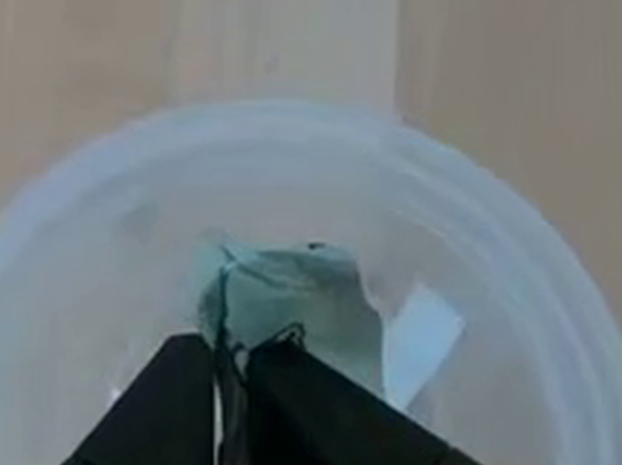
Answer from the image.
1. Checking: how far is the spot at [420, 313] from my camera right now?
Approximately 18.8 centimetres
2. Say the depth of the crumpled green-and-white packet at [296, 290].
Approximately 10.5 centimetres
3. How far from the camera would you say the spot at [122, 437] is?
Approximately 7.7 centimetres
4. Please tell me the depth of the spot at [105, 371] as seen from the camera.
Approximately 18.5 centimetres
